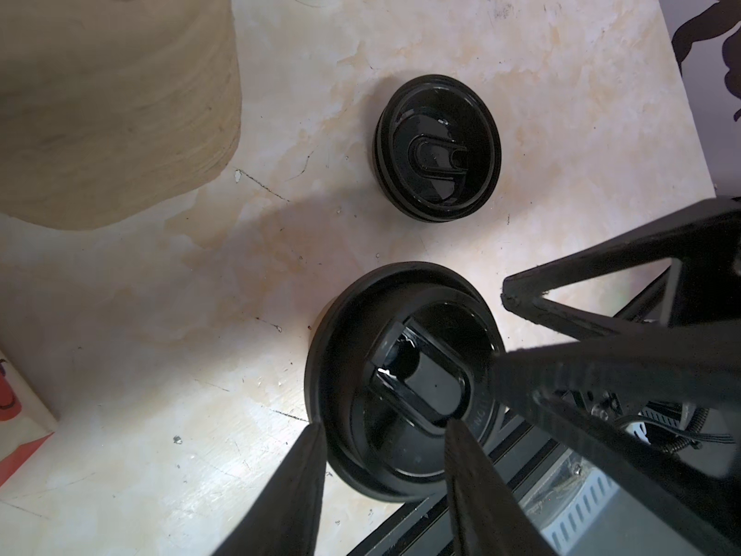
Estimate the sideways and vertical offset of the black lid near 437,142 from the gripper's line of sight. Measure in inches.
Answer: Right 1.6 in; up 2.4 in
Please estimate how far the black lid near 437,142 lies ahead of the gripper tips along its pointing axis. Measure in inches.
Answer: 6.9 in
